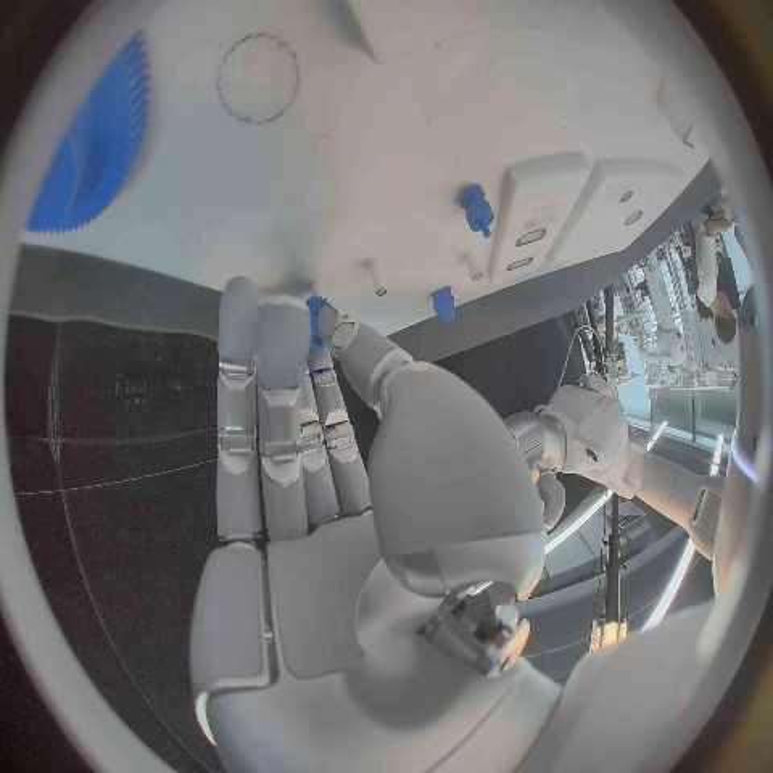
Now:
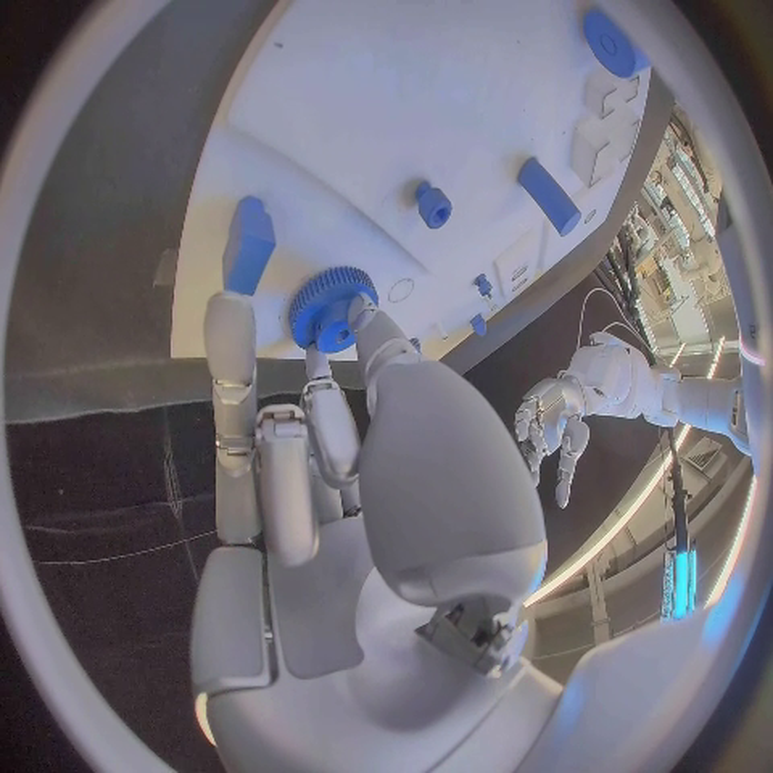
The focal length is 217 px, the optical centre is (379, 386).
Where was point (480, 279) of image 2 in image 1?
[477, 194]
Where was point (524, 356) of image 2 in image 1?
[478, 372]
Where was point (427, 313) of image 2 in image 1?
[352, 221]
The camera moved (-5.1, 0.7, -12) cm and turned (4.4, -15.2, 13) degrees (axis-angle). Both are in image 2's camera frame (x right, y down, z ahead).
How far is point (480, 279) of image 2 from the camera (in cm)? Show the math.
Same point in image 1: (477, 194)
Lens distortion: too large to triangulate
Estimated depth: about 19.7 cm
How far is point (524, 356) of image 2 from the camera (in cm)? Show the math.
Same point in image 1: (478, 372)
Lens distortion: too large to triangulate
Estimated depth: about 68.0 cm
